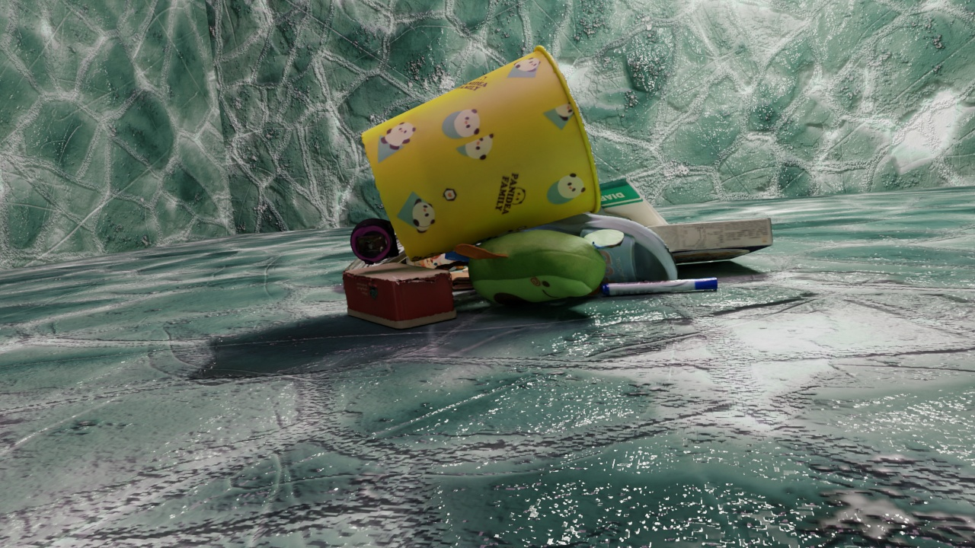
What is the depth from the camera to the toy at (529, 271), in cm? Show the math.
Edge pixels: (454, 249), (621, 242)
True size across the line of sight ≈ 20.7 cm
Apparent size = √((621 - 454)² + (249 - 242)²) = 167 px
Focal length ≈ 700 px
Depth = focal length × true size / apparent size = 700 × 20.7 / 167 = 86.8 cm
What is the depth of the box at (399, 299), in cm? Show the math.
Edge pixels: (346, 302), (452, 288)
True size across the line of sight ≈ 13.6 cm
Apparent size = √((452 - 346)² + (302 - 288)²) = 107 px
Depth = focal length × true size / apparent size = 700 × 13.6 / 107 = 89.0 cm
